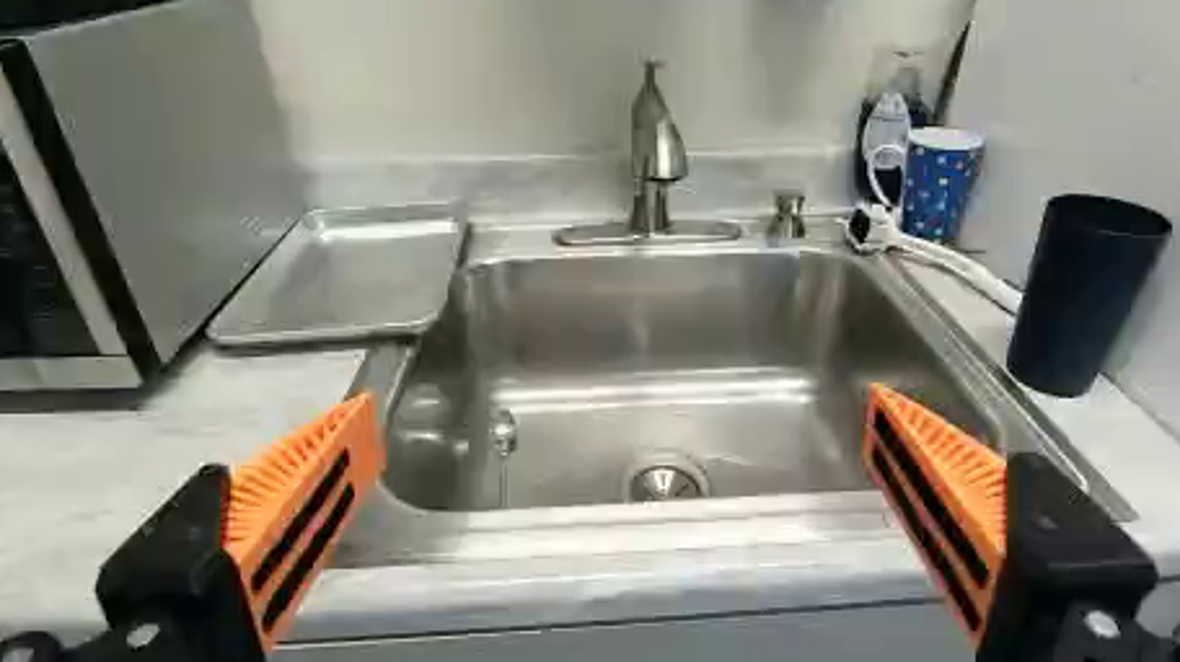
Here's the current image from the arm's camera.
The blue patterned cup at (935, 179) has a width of 0.081 metres.
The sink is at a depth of 0.877 metres.
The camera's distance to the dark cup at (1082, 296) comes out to 0.520 metres.
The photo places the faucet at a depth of 0.614 metres.
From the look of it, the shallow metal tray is 0.752 metres from the camera.
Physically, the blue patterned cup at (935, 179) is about 0.144 metres in length.
